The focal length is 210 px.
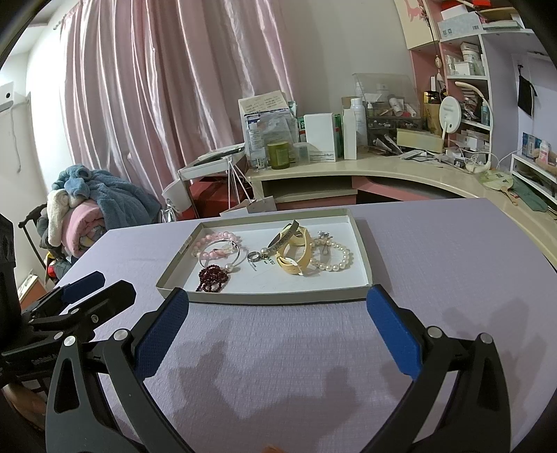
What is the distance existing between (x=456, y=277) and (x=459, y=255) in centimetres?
5.2

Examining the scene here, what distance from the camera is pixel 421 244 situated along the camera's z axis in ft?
0.96

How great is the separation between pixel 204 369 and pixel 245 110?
88.3 centimetres

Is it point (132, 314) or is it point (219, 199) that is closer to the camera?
point (132, 314)

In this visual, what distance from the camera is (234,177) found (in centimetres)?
72.6

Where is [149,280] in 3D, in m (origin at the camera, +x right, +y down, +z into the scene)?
(-0.234, 0.098, 0.332)

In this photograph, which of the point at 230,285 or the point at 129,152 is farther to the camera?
the point at 129,152

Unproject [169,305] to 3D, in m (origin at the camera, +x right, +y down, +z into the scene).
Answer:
(-0.046, 0.033, 0.079)

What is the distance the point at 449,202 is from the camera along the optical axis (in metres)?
0.38

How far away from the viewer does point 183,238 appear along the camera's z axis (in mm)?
441

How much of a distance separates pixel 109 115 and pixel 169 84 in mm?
520

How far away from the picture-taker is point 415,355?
52 mm

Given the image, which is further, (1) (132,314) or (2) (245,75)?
(2) (245,75)

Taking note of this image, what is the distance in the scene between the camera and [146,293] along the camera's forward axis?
0.30 metres

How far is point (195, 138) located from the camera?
1.03m

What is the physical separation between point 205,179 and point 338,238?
824 millimetres

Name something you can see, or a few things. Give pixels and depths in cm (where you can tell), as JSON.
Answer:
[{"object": "pearl bracelet", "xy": [334, 267]}, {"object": "dark red bead string", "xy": [212, 277]}, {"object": "yellow strap", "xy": [296, 258]}, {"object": "curved cream desk", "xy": [400, 167], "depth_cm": 64.9}, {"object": "pink bead bracelet", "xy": [212, 238]}, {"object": "shallow cardboard tray", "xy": [174, 268], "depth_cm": 32.4}]

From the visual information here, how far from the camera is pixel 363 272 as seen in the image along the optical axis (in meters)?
0.27
